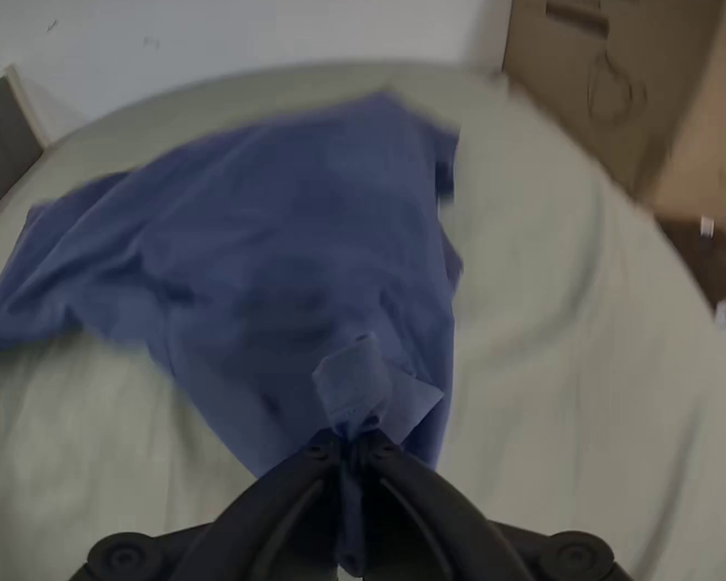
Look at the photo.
**Question:** How far would I have to move to get from pixel (x=130, y=500) to pixel (x=499, y=61) in a straight line in cm? A rough figure will do.
**Answer:** From pixel (x=130, y=500) to pixel (x=499, y=61) it is 102 centimeters.

**Question:** Say which is nearer to the lens: pixel (x=147, y=378) or pixel (x=130, y=500).
**Answer:** Pixel (x=147, y=378) and pixel (x=130, y=500) differ in depth, and the closer of them is pixel (x=130, y=500).

**Question:** What depth does the camera see pixel (x=499, y=61) at in cm? A rough figure will do.
**Answer:** Measured from the camera, pixel (x=499, y=61) is 63 centimeters away.

**Question:** Is the distance from the camera to pixel (x=204, y=470) greater than the distance to pixel (x=527, y=104)? Answer yes or no.
**Answer:** No.

**Question:** Find the depth of pixel (x=133, y=155). (in cm) A rough figure will do.
**Answer:** The camera depth at pixel (x=133, y=155) is 35 centimeters.

**Question:** I'd like the distance from the camera to pixel (x=83, y=358). (in cm) A rough figure will do.
**Answer:** From the viewpoint of this photo, pixel (x=83, y=358) is 17 centimeters away.

